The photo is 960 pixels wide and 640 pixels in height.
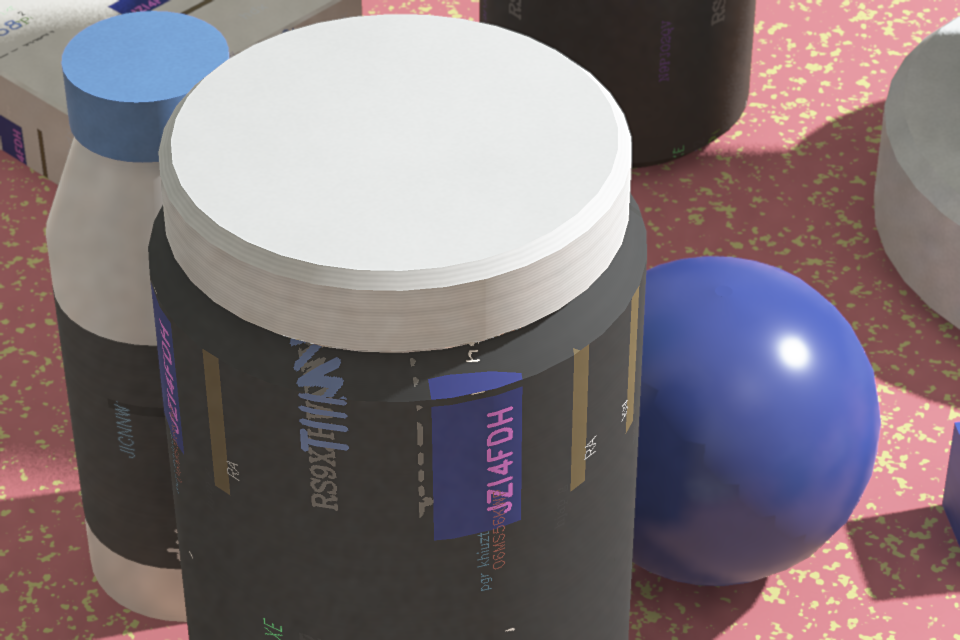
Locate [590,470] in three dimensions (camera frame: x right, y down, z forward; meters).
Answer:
(0.017, 0.023, 0.393)

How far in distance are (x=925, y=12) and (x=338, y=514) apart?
36.6cm

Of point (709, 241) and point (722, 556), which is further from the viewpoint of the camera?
point (709, 241)

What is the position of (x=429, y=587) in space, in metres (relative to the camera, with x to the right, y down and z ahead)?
(-0.008, 0.041, 0.390)

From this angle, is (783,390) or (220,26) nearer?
(783,390)

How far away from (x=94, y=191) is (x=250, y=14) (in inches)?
7.70

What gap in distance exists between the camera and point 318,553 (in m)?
0.387

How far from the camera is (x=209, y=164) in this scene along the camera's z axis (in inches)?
14.84

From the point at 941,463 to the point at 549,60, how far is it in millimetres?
193

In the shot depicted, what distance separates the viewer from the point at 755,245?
61.5cm

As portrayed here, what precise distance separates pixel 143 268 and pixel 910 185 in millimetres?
203

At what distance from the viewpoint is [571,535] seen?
0.397 meters

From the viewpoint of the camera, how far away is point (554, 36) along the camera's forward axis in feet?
2.010

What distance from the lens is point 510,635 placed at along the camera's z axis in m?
0.402

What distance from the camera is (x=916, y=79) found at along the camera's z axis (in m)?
0.608

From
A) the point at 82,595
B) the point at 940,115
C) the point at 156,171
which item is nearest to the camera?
the point at 156,171

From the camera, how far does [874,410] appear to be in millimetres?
502
